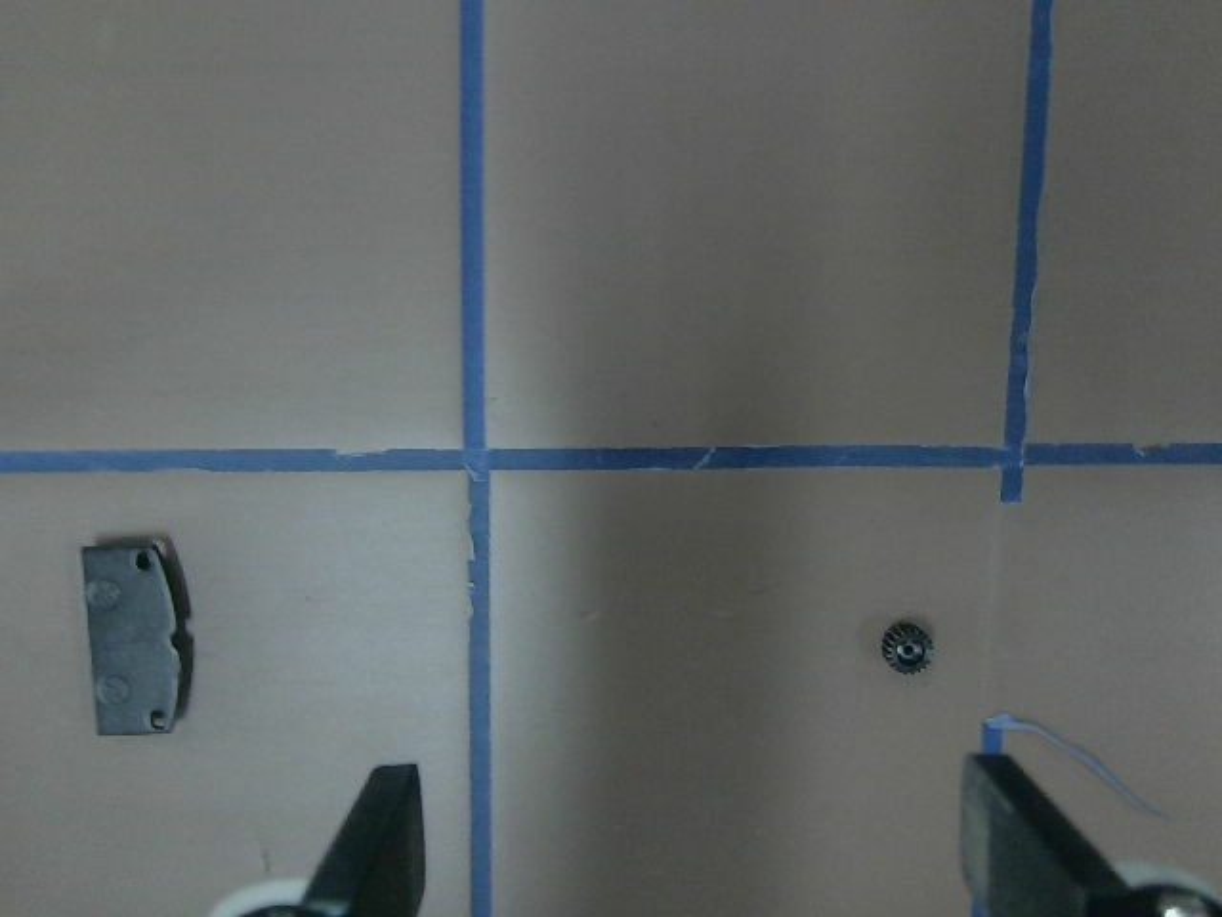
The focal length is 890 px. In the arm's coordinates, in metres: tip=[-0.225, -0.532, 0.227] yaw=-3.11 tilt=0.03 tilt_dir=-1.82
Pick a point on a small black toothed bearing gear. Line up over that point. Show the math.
Small black toothed bearing gear: pixel (905, 640)
Spot straight below the gripper: (643, 541)
Offset right in the picture ≈ 0.120 m
Offset up in the picture ≈ -0.048 m
Picture right, in the arm's axes = (cos(yaw), sin(yaw)) = (cos(-3.11), sin(-3.11)) = (-1.000, -0.032)
Picture up, in the arm's axes = (-sin(yaw), cos(yaw)) = (0.032, -1.000)
Move = offset right × picture right + offset up × picture up = 0.120 × (-1.000, -0.032) + (-0.048) × (0.032, -1.000) = (-0.122, 0.044) m
Target = tip + move = (-0.225, -0.532) + (-0.122, 0.044) = (-0.347, -0.488) m
Distance to move = √((-0.122)² + 0.044²) = 0.130 m
Lined up already (within 0.02 m)? 0.130 ≥ 0.02, so no
